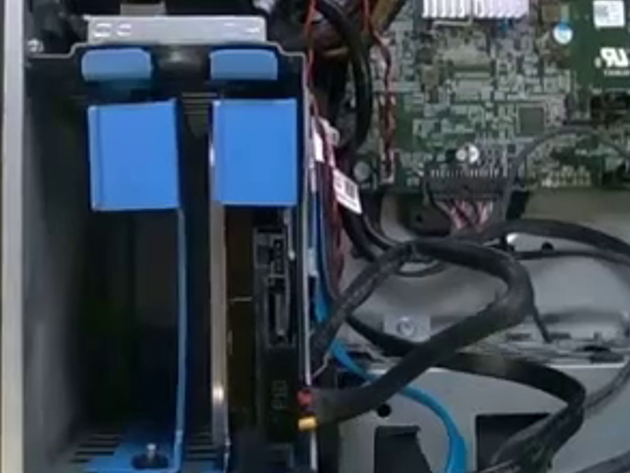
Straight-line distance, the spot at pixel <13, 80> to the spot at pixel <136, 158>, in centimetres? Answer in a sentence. The vector from the spot at pixel <13, 80> to the spot at pixel <136, 158> has a length of 3.4 centimeters.
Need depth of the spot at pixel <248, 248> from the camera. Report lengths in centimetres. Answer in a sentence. The estimated depth of the spot at pixel <248, 248> from the camera is 21.3 centimeters.
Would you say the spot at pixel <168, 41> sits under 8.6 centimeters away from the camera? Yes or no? No
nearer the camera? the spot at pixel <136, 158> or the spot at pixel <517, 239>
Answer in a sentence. Out of the spot at pixel <136, 158> and the spot at pixel <517, 239>, closest to the camera is the spot at pixel <136, 158>.
